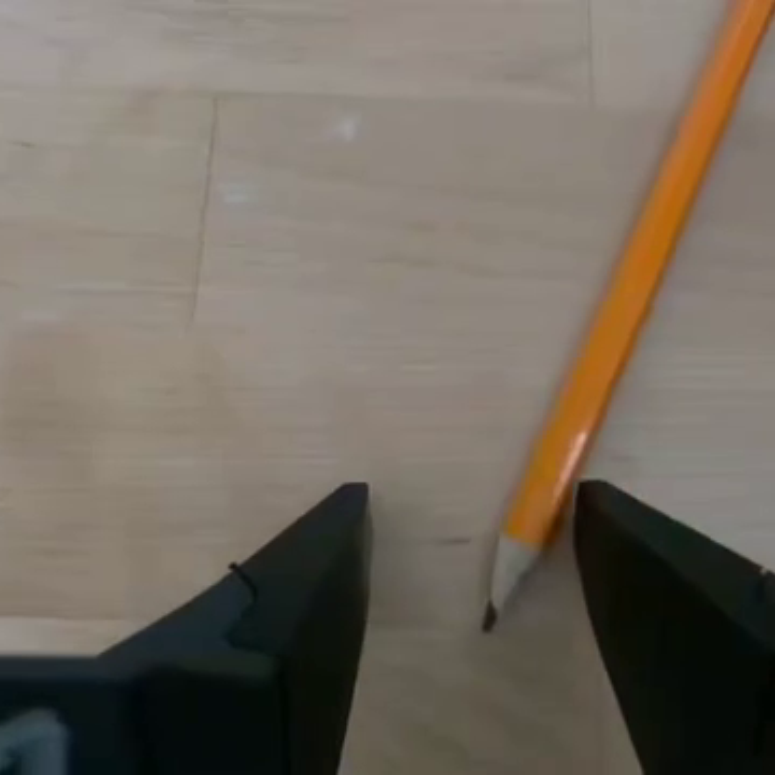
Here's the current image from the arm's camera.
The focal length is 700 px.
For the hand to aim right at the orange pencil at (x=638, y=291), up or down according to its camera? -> In the picture, up.
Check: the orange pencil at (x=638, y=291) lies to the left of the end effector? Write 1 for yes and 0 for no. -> 0
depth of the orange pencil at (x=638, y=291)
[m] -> The depth is 0.114 m.
